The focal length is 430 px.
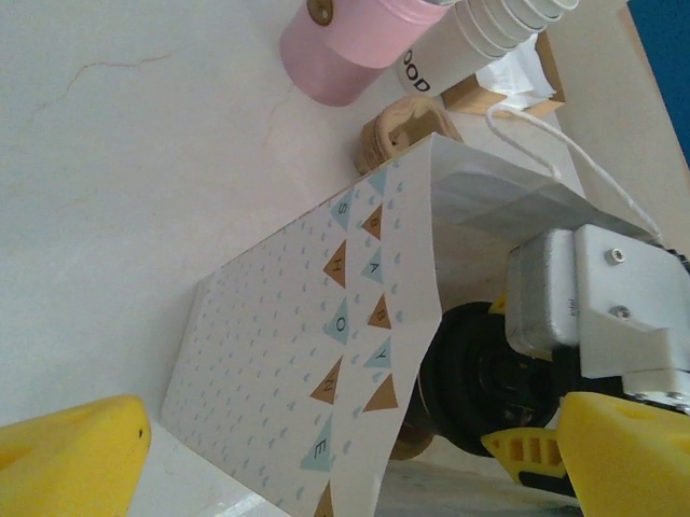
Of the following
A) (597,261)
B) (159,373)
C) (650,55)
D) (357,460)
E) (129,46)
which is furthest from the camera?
(650,55)

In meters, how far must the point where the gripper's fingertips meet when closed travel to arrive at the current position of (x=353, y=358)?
0.04

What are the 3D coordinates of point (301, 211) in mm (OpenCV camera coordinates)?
(-42, -45, 409)

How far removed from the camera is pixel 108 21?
1.154 ft

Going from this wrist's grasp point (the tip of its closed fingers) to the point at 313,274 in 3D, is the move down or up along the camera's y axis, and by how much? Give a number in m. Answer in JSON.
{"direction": "up", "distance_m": 0.029}

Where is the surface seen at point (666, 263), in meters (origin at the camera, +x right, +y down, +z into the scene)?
(0.128, 0.002, 0.167)

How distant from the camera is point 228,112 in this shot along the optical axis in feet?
1.29

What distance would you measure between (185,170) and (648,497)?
362 millimetres

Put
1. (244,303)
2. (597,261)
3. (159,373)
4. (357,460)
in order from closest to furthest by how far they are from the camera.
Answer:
(357,460)
(597,261)
(244,303)
(159,373)

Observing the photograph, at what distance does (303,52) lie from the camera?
41.1 cm

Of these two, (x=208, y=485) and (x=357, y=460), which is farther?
(x=208, y=485)

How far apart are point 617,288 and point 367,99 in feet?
1.31

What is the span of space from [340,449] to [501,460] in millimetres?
137

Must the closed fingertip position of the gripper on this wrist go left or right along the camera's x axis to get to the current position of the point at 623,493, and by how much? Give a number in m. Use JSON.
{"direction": "right", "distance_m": 0.047}

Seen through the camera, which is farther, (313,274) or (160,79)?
(160,79)

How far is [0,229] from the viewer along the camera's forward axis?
0.923ft

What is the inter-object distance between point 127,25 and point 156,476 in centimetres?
36.4

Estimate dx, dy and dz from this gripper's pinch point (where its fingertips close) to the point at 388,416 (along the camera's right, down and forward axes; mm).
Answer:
(10, 6, 15)

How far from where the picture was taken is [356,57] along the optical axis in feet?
1.28

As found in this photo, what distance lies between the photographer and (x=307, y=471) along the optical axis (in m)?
0.12

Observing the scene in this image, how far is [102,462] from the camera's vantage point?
78 millimetres

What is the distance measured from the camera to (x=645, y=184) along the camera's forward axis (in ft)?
2.31

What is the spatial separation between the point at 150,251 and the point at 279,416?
0.23 meters

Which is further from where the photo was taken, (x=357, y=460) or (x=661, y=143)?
(x=661, y=143)

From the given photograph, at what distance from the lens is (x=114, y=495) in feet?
0.27

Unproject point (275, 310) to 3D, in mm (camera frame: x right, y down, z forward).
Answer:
(-31, 23, 188)

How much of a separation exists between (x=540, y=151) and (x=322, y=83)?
0.41 metres
